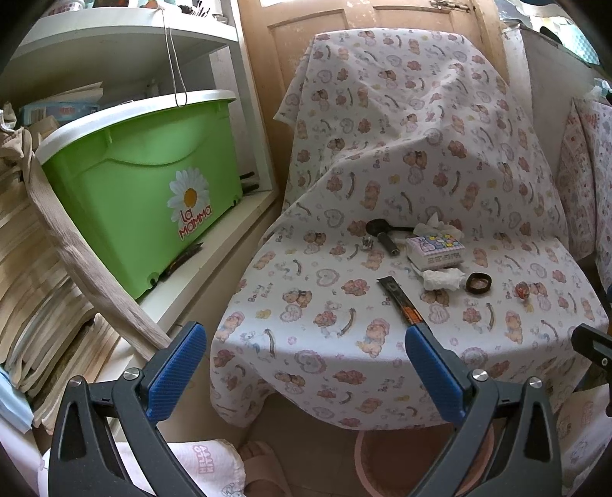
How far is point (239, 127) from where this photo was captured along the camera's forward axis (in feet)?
1.78

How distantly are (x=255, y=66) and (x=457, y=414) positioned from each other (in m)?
0.83

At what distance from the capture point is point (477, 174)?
0.28 m

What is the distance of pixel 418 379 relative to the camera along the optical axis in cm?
19.7

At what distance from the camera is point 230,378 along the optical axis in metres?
0.29

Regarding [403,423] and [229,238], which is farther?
[229,238]

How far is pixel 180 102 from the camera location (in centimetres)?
28.8

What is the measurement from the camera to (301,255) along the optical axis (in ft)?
1.21

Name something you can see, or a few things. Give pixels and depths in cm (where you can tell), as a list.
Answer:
- wooden door [382, 21]
- white shelf [213, 244]: 40.7 cm
- green storage box [144, 198]: 28.2 cm

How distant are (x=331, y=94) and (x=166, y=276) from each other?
48.5 centimetres

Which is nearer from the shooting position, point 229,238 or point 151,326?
point 151,326

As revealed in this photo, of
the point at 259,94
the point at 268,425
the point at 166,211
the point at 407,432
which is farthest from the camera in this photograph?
the point at 259,94

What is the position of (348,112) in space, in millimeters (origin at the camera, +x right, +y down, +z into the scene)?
(88, -285, 430)

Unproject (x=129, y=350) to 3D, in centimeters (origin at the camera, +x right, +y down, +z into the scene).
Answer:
(-22.5, 12.8, 21.7)

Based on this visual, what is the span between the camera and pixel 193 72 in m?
0.46

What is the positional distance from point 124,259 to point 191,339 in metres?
0.27

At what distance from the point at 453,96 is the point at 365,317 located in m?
0.42

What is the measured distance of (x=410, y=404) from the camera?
224mm
